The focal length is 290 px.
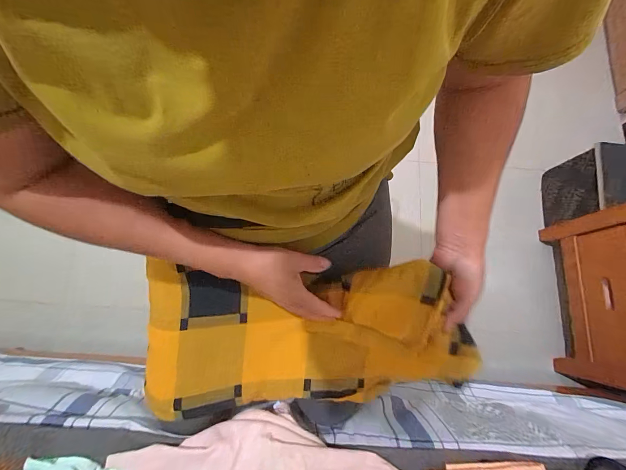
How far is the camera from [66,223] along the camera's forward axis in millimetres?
258

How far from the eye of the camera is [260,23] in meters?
0.146

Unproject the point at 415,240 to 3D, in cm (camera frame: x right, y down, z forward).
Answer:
(37.1, 1.9, 105.0)

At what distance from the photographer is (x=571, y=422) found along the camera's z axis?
54.4 cm

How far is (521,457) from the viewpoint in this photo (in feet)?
1.483

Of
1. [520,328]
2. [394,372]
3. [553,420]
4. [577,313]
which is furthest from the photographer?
[520,328]

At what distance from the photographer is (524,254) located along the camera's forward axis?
1087 millimetres

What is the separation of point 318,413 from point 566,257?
0.943 m

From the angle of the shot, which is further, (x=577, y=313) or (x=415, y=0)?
(x=577, y=313)

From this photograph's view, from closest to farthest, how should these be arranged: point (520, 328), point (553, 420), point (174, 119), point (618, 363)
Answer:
1. point (174, 119)
2. point (553, 420)
3. point (618, 363)
4. point (520, 328)

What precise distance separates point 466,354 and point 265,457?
0.298 meters

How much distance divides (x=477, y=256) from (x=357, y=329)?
0.186 metres

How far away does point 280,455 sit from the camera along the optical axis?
393 millimetres

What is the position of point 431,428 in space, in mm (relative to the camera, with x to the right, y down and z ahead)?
(206, 335, 503)

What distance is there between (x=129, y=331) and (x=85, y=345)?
0.170m

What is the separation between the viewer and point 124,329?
3.675 feet

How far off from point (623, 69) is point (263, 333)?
5.624ft

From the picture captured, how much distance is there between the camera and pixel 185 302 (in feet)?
1.399

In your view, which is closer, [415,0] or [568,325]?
[415,0]

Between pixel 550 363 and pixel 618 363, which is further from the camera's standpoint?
pixel 550 363

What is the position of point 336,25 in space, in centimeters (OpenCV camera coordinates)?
(1.2, -10.4, 14.4)

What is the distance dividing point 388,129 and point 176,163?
5.64 inches

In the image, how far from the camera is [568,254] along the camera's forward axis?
3.032 ft
